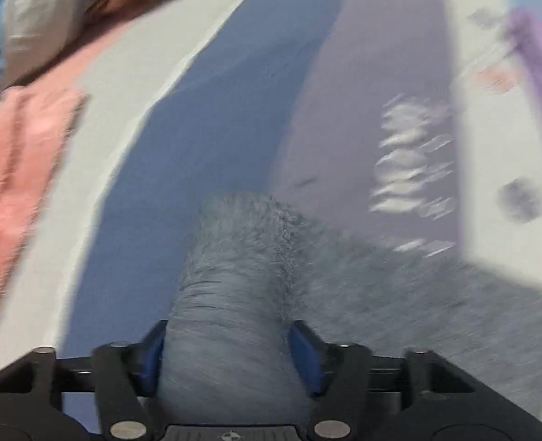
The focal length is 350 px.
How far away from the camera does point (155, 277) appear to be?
9.15 inches

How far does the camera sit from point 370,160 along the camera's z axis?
10.16 inches

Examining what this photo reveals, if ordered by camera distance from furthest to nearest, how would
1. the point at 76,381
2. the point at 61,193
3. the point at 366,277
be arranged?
1. the point at 61,193
2. the point at 366,277
3. the point at 76,381

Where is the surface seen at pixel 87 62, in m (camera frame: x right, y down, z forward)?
(-0.259, -0.238, 0.416)

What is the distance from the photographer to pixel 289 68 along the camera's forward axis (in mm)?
323

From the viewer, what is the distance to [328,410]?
6.3cm

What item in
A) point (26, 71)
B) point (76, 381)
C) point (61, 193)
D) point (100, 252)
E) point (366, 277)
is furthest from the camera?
point (26, 71)

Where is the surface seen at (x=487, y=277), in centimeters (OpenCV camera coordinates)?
(15.2, 3.5, 20.3)

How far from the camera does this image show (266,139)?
0.281 m

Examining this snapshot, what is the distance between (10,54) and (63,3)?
0.109 m

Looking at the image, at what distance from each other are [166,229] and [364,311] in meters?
0.155

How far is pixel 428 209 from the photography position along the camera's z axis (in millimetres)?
232

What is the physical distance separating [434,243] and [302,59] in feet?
0.736

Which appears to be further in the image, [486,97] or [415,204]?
[486,97]

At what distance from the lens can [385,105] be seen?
0.928ft

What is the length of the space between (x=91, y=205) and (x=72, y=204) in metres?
0.025

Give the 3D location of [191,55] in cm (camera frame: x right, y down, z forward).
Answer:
(-8.8, -19.5, 36.5)

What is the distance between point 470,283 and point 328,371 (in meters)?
0.168

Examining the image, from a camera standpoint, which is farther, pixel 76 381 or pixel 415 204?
pixel 415 204

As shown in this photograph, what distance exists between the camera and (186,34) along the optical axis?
0.396 meters

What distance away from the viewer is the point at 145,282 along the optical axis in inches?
9.13

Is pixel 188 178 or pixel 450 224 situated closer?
pixel 450 224

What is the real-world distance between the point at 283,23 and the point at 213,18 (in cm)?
10.3
